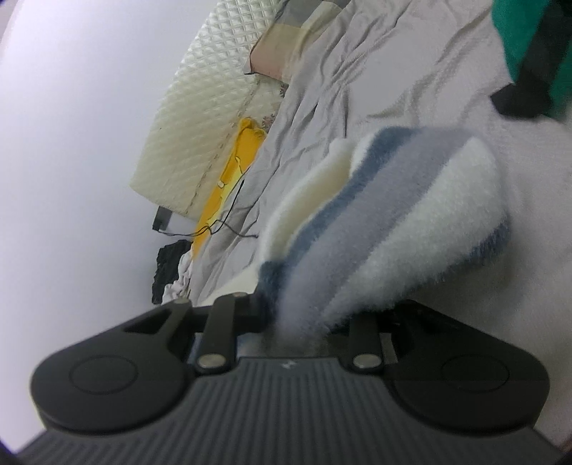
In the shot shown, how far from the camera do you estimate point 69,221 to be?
4.130 feet

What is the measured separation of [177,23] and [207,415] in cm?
135.1

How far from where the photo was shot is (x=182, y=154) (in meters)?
1.149

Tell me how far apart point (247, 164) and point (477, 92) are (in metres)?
0.788

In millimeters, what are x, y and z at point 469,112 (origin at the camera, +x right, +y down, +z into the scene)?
(178, -109, 204)

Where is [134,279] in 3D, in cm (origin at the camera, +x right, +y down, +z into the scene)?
(-95.1, 35.1, 137.5)

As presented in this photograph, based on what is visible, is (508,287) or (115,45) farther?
(115,45)

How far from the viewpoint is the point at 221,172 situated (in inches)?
47.47

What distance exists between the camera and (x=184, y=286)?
1.192m

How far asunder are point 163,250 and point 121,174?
53.3cm

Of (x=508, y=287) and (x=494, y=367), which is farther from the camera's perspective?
(x=508, y=287)

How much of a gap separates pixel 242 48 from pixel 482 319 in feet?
3.917

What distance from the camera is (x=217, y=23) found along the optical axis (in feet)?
2.859

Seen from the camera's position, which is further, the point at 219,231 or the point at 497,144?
the point at 219,231

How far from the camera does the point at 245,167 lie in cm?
90.0

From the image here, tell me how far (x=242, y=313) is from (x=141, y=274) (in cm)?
164.6

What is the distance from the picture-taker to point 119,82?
3.130 feet

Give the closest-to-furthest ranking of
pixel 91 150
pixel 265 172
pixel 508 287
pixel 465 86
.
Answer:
pixel 508 287 < pixel 465 86 < pixel 265 172 < pixel 91 150

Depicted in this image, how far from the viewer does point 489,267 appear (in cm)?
15.1

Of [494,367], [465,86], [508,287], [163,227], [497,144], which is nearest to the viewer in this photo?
[494,367]

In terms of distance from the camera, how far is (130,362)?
0.158 feet

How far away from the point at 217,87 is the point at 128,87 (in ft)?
1.525

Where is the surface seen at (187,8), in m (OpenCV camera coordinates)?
(-0.475, -0.971, 0.837)
